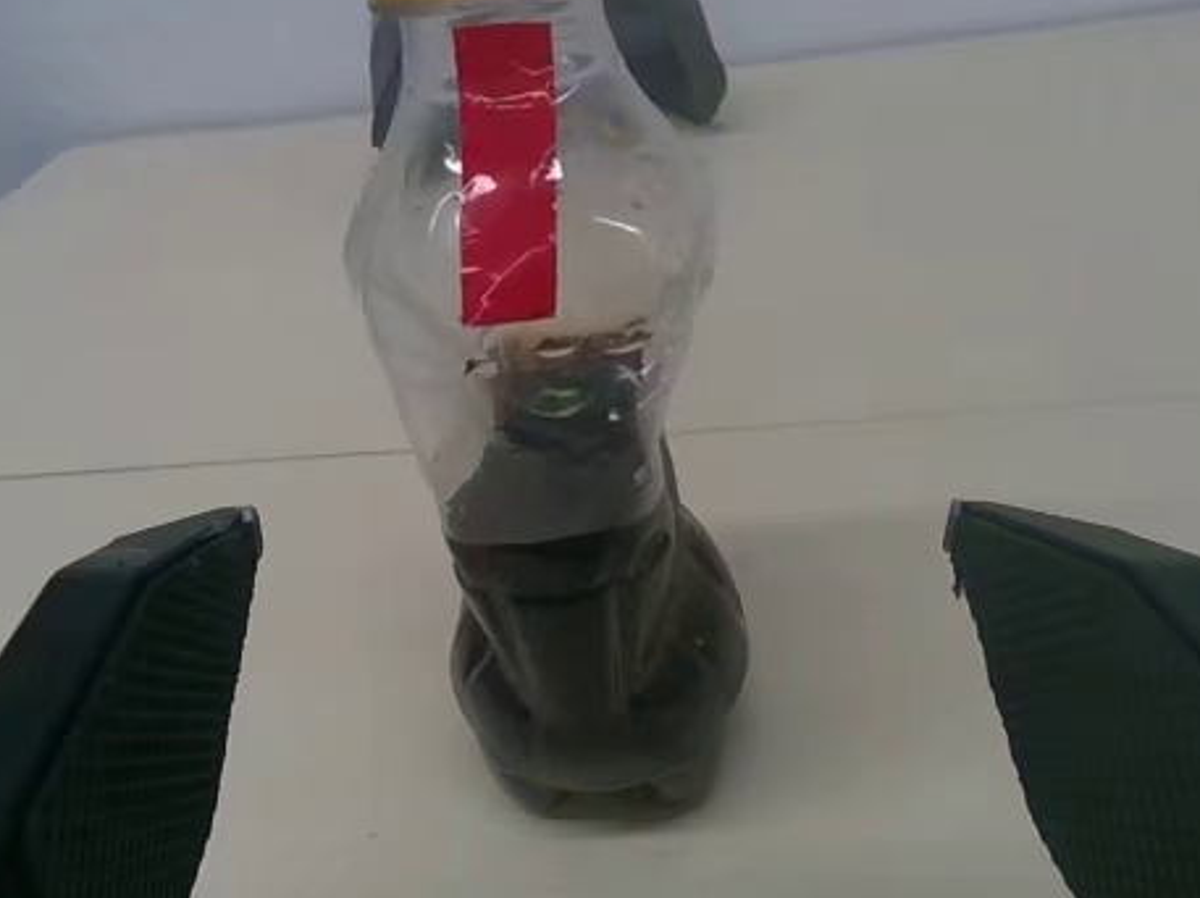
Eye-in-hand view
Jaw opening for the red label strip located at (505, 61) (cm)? 1 cm or so.
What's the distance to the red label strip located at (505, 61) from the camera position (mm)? It's roughly 121 mm from the lens.
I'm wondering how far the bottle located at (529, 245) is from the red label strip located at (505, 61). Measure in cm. Roughly 2 cm in a straight line.
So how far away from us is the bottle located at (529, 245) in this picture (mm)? The camera is 125 mm from the bottle located at (529, 245).
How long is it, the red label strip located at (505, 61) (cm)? around 3 cm
